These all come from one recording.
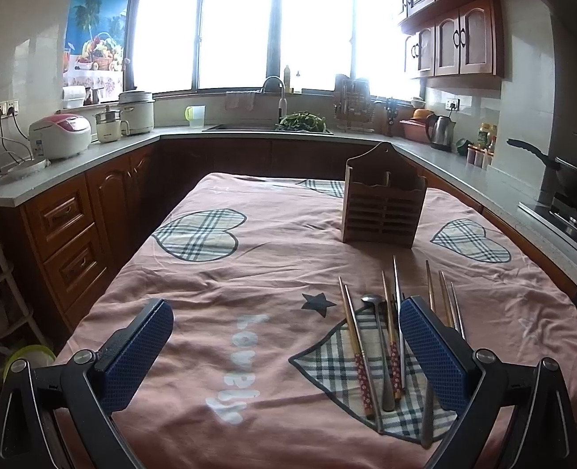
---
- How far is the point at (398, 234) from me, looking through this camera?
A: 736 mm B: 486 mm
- B
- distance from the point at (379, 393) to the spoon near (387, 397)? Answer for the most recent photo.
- 9 mm
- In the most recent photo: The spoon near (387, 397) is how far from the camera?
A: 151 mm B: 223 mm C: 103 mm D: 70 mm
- B
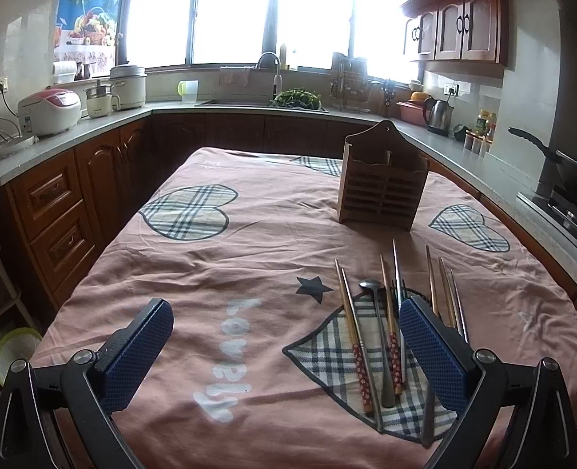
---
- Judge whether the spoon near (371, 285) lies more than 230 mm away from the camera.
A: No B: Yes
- B
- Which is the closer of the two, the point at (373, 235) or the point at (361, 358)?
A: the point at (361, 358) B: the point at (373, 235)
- A
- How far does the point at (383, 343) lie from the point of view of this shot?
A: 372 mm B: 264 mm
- B
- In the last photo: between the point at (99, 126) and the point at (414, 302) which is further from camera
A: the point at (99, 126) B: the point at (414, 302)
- A
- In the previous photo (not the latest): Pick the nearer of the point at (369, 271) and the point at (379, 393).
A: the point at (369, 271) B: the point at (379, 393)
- B
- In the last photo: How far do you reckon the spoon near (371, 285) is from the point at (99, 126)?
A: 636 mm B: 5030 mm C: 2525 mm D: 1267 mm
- D
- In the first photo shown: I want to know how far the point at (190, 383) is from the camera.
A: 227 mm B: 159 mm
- A
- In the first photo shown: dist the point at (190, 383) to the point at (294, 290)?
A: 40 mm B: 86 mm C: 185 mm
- C
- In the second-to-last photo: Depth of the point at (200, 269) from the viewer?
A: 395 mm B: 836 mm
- A
